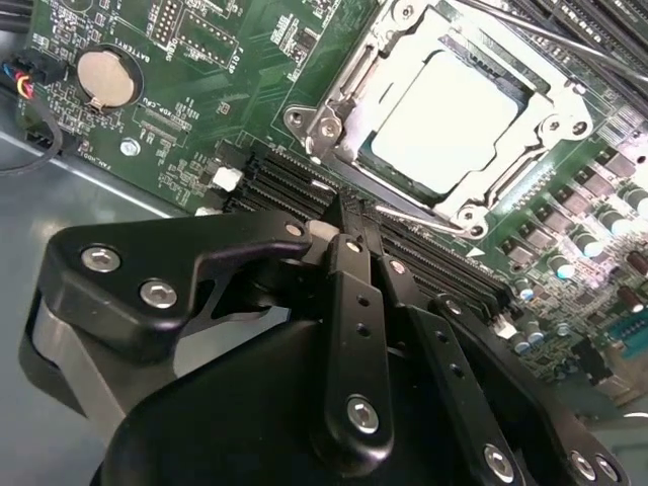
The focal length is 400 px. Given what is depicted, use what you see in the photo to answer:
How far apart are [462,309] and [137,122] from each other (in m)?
0.138

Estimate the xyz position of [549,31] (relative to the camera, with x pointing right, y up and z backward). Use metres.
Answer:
(0.077, 0.071, -0.134)

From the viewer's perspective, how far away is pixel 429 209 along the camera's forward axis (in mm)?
170

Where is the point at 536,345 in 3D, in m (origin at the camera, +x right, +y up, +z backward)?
(0.118, -0.058, -0.221)

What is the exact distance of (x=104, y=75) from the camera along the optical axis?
14.3 cm

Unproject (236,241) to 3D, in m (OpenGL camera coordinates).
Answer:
(-0.020, 0.000, -0.094)

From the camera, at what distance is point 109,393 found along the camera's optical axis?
6.2 centimetres

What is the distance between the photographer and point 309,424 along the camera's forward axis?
63 mm

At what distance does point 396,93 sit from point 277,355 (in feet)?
0.345

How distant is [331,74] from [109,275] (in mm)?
109

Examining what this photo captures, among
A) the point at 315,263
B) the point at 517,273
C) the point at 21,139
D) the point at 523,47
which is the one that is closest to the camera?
the point at 315,263

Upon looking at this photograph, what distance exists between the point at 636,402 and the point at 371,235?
170 mm

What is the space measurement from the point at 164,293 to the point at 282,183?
0.103 m

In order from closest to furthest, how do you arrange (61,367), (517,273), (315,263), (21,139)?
(61,367), (315,263), (21,139), (517,273)

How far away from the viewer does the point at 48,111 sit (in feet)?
0.471

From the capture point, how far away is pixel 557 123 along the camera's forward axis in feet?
0.482

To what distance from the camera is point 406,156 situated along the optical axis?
6.05 inches

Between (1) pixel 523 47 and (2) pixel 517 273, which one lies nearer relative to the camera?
(1) pixel 523 47

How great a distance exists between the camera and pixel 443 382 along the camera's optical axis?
0.078 m

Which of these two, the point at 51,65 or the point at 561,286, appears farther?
the point at 561,286

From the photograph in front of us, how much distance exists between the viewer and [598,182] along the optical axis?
15.8 cm

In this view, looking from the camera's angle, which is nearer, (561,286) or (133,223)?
(133,223)

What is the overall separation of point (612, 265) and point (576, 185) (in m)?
0.053
